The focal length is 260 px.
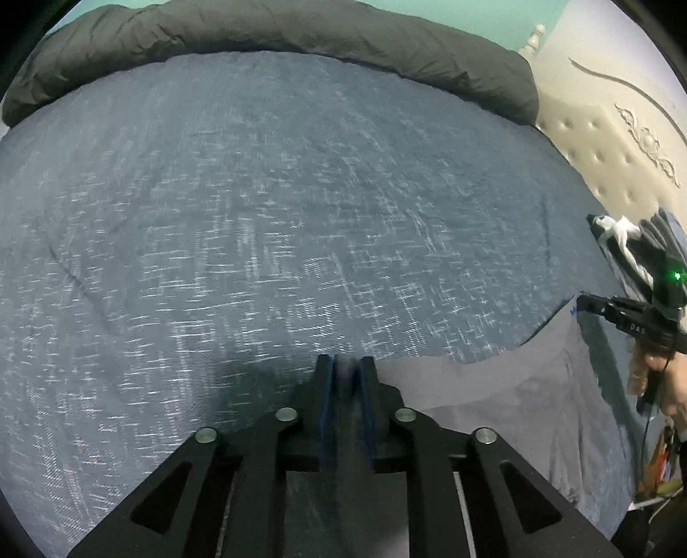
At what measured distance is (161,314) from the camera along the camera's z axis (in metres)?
0.132

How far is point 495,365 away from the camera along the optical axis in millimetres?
181

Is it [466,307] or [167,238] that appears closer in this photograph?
[167,238]

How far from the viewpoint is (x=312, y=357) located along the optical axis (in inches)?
5.93

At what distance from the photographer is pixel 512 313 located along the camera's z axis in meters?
0.225

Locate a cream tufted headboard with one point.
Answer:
[602, 141]

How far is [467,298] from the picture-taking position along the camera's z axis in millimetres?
212

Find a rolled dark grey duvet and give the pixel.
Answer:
(301, 39)

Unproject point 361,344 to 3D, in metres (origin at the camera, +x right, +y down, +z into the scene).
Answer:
(0.010, 0.031, 0.164)

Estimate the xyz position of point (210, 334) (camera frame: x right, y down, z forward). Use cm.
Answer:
(-7.7, 2.3, 13.8)

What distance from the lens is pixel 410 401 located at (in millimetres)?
147

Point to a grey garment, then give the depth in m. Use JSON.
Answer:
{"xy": [493, 398], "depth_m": 0.164}

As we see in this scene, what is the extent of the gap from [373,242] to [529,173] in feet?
1.785

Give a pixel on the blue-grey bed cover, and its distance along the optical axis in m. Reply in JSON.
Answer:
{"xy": [257, 214], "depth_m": 0.187}

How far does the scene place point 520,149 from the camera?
0.547 metres

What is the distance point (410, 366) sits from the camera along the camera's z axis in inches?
6.34

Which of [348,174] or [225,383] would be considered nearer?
[225,383]

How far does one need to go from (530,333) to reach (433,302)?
0.127 meters

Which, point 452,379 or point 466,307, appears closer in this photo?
point 452,379

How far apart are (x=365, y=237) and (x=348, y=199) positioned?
0.141 ft

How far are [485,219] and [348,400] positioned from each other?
0.272 meters
